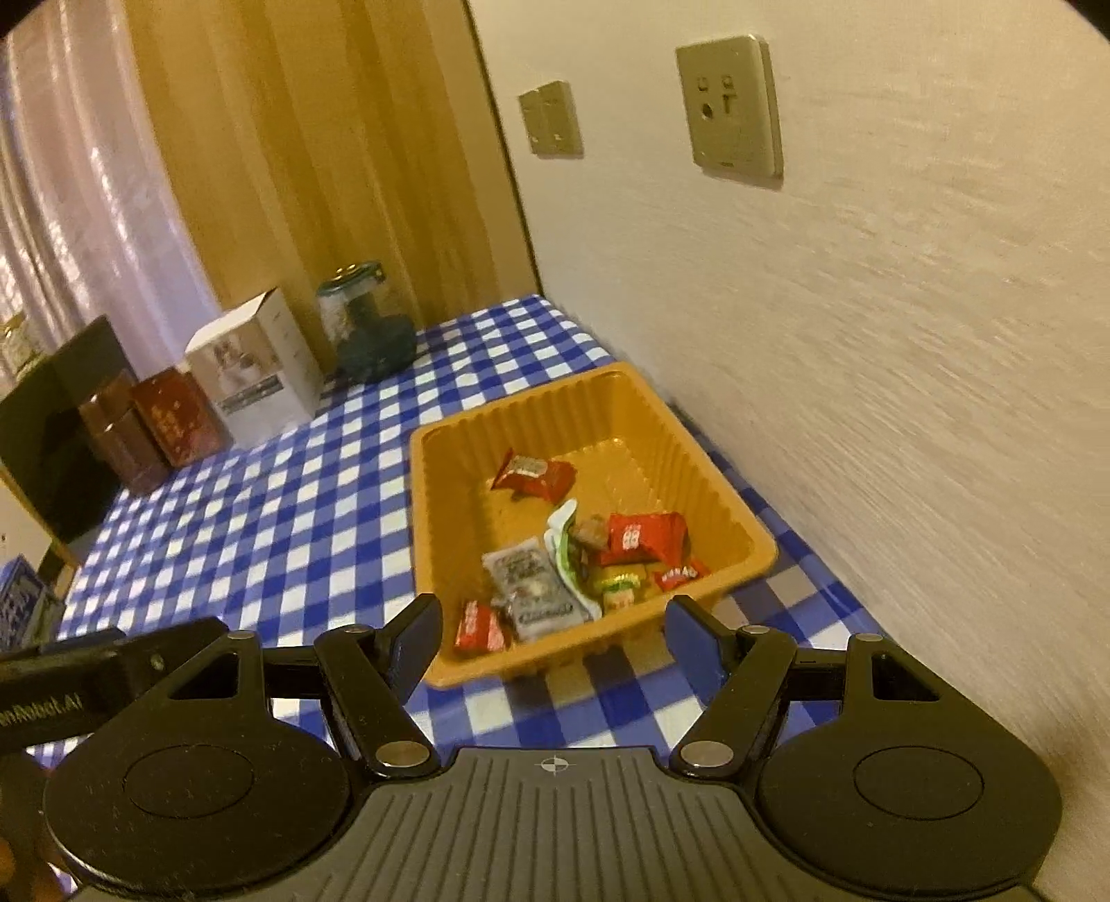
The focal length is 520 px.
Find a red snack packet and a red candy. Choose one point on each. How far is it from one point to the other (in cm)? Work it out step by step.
Red snack packet: pixel (538, 477), depth ≈ 44.2 cm
Red candy: pixel (645, 537), depth ≈ 36.1 cm
Difference across the image ≈ 8.9 cm
Depth difference = 44.2 - 36.1 = 8.1 cm
Distance = √(difference across the image² + depth difference²) = √(8.9² + 8.1²) = 12.0 cm
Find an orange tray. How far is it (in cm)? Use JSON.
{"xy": [637, 461], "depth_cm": 46.4}
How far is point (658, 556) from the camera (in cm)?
35.6
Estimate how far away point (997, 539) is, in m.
0.176
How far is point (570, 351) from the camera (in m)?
0.660
